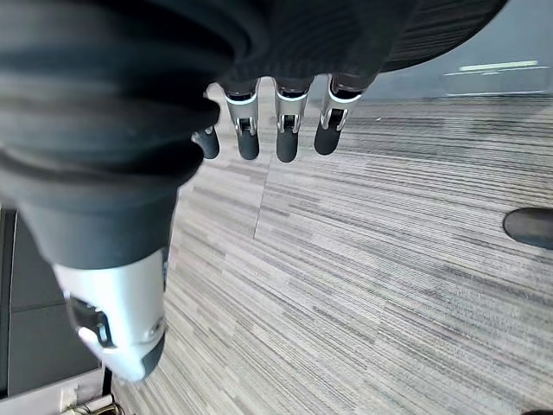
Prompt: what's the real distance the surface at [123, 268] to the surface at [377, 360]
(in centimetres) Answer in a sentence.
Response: Measured point to point, the surface at [123, 268] and the surface at [377, 360] are 75.8cm apart.

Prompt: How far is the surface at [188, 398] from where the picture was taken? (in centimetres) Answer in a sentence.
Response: The z-distance from the camera to the surface at [188, 398] is 136.8cm.

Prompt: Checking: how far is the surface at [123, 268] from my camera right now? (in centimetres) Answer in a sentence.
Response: In this image, the depth of the surface at [123, 268] is roughly 7.5cm.

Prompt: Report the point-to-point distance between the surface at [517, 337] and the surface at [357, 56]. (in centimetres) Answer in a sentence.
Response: The direct distance between the surface at [517, 337] and the surface at [357, 56] works out to 65.3cm.

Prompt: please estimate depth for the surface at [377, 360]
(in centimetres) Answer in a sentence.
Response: The depth of the surface at [377, 360] is 67.6cm.

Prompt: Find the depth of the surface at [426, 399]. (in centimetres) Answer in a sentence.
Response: The distance between the lens and the surface at [426, 399] is 59.7cm.

